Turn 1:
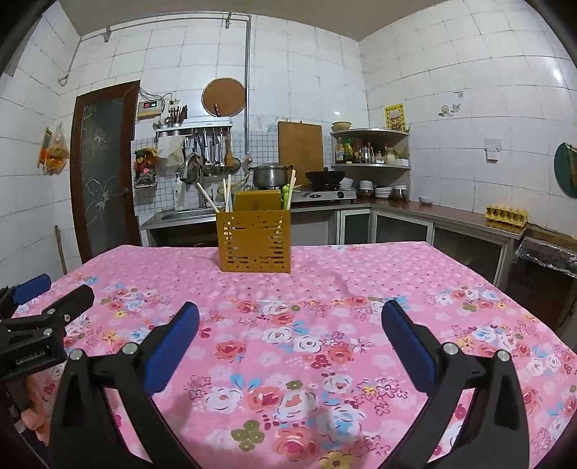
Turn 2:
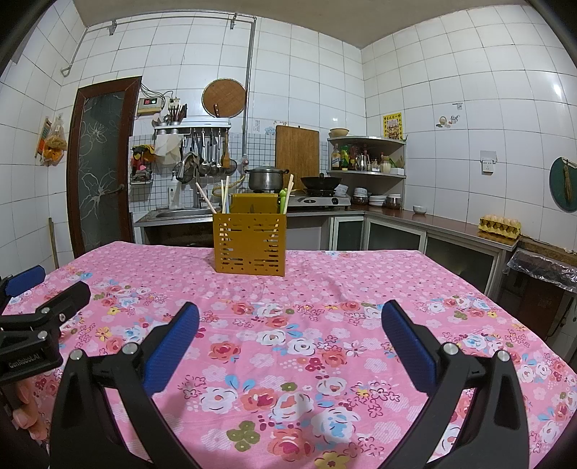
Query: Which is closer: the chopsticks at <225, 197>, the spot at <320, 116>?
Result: The chopsticks at <225, 197>.
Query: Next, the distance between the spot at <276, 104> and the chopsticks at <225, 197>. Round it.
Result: Around 5 ft.
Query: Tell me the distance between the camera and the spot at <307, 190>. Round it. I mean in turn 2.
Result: Around 6 ft.
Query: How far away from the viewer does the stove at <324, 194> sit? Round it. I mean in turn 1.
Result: Around 5 ft.
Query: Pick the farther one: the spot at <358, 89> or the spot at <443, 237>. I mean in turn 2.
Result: The spot at <358, 89>.
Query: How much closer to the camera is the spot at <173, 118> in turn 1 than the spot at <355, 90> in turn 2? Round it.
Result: 2 ft.
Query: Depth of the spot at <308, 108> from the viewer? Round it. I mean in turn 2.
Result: Around 6 ft.
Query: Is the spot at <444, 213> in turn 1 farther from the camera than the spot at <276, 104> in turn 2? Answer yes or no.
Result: No.
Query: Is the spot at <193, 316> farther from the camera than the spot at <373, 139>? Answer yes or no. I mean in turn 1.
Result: No.
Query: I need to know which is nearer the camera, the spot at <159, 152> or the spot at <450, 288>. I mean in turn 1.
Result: The spot at <450, 288>.
